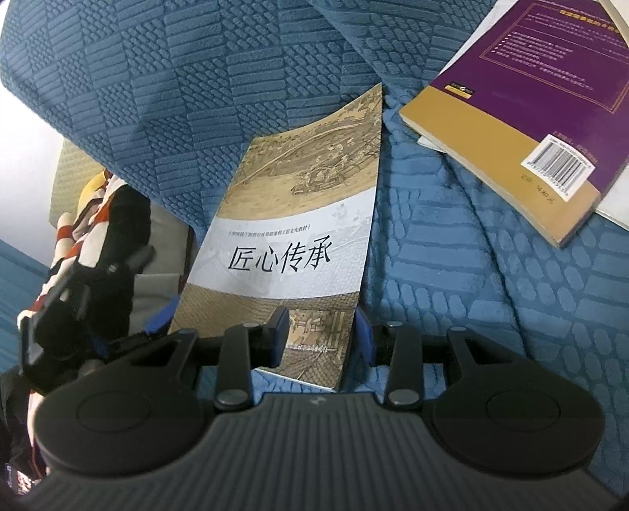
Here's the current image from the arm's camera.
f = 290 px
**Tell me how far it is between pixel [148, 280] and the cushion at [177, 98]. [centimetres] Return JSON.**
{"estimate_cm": 23.5}

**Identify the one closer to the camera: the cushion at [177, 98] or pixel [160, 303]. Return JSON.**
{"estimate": "cushion at [177, 98]"}

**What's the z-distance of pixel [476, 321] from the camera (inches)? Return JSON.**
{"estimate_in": 4.4}

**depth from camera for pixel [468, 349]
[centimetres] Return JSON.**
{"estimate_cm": 7.2}

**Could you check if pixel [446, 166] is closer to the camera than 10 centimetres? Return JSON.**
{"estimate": false}

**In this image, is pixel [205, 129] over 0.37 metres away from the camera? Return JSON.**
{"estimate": false}

